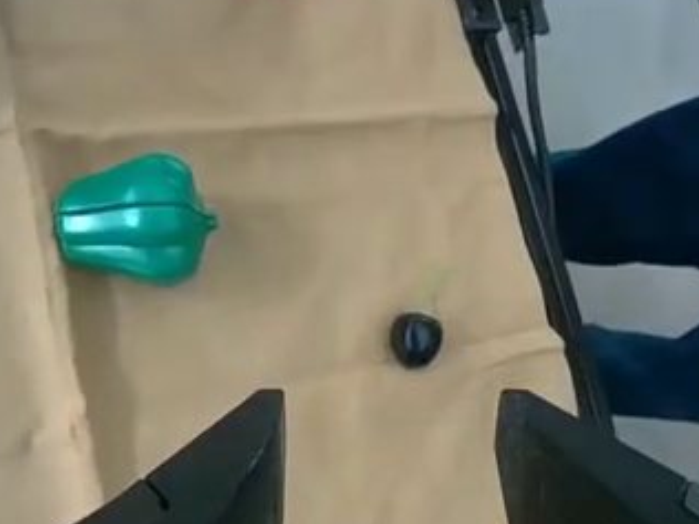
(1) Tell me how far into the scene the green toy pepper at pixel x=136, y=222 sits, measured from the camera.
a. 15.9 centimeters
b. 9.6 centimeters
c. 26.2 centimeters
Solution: c.
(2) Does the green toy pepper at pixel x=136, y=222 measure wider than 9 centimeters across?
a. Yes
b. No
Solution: b.
